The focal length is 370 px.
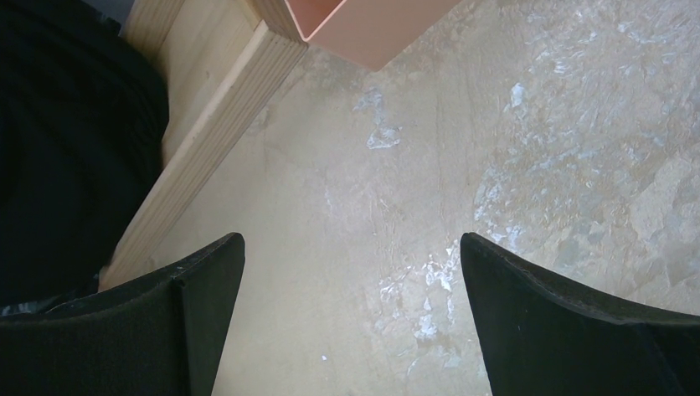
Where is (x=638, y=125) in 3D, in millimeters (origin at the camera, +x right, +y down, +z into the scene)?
(173, -44, 213)

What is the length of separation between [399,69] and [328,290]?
216mm

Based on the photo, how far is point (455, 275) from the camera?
284 mm

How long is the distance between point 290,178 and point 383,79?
0.143m

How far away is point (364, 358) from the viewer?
337mm

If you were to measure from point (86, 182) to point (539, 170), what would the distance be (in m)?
0.512

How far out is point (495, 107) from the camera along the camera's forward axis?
262 millimetres

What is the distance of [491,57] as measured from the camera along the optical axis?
26.3 centimetres

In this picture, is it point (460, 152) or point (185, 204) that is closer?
point (460, 152)

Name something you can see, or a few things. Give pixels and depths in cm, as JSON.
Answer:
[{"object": "bare table", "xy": [352, 248], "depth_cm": 34.2}]

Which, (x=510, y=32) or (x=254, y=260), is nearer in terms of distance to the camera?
(x=510, y=32)

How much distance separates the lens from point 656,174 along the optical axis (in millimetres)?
209

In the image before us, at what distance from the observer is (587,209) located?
23.0cm

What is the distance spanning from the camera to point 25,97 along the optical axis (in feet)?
1.387

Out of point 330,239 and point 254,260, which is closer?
point 330,239

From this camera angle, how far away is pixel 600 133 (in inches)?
8.83

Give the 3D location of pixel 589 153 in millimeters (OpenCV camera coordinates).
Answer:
(153, -28, 228)

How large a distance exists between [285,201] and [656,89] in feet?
1.039
